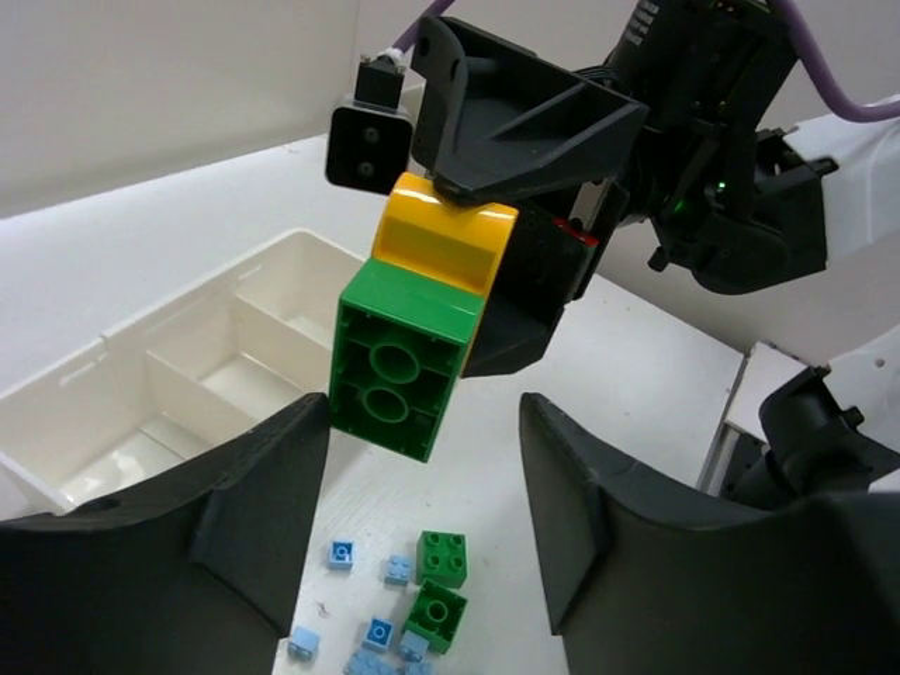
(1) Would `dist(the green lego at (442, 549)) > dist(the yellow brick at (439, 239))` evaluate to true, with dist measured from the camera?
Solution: Yes.
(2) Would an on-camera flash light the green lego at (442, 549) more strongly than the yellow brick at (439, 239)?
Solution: No.
